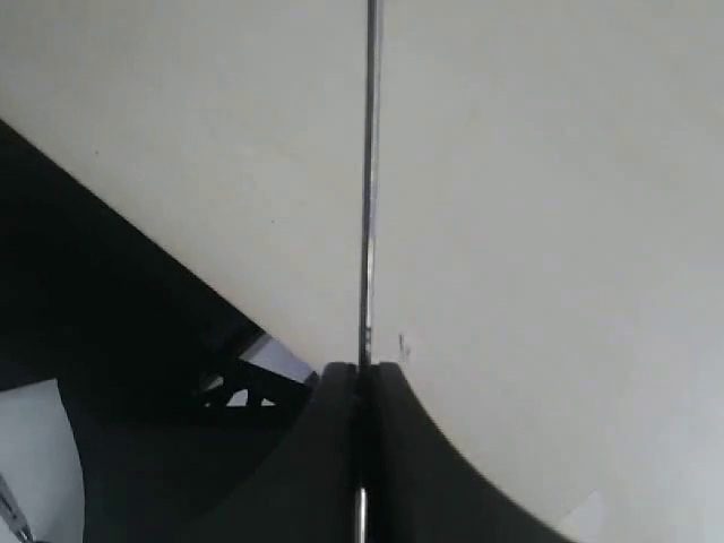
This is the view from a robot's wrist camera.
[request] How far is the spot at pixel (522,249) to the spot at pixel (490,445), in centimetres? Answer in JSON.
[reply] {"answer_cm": 9.7}
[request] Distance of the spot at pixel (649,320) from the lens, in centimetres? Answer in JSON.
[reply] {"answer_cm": 25.4}
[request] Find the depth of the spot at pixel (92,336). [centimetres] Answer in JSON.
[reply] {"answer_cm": 29.8}
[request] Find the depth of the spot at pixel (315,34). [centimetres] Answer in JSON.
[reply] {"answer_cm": 24.6}
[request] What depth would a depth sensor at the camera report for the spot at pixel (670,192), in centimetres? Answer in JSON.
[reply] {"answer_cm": 24.4}
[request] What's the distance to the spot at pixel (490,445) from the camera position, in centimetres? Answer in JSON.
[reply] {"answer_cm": 27.2}
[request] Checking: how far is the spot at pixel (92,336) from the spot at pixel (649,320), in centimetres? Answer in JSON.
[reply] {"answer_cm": 27.7}
